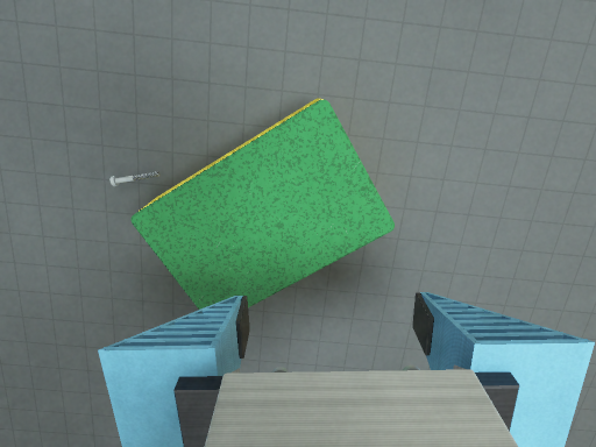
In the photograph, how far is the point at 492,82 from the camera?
0.195m

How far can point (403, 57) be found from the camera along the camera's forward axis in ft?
0.626

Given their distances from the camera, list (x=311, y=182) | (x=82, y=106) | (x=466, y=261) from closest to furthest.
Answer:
(x=311, y=182)
(x=82, y=106)
(x=466, y=261)

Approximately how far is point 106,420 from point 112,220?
0.148 metres

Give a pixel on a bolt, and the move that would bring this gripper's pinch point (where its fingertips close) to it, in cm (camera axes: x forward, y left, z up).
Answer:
[132, 178], offset (5.1, 10.2, 5.9)

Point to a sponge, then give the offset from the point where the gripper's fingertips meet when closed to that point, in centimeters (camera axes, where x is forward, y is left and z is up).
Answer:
(267, 211), offset (2.6, 2.8, 4.1)

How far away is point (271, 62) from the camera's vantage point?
0.191 meters

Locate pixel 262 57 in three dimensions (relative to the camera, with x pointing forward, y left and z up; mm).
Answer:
(190, 18, 82)

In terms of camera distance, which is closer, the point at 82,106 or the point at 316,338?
the point at 82,106

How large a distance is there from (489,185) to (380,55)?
9.3 cm

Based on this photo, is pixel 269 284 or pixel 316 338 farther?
pixel 316 338

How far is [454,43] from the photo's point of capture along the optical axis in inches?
7.44

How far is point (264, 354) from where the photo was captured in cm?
24.8

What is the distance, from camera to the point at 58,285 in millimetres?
231

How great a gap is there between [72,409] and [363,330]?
0.204 meters

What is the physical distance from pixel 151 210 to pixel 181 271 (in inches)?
1.32

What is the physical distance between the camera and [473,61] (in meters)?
0.192

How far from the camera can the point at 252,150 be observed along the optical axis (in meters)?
0.171

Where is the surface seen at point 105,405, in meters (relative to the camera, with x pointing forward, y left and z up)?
(0.260, 0.130, -0.123)
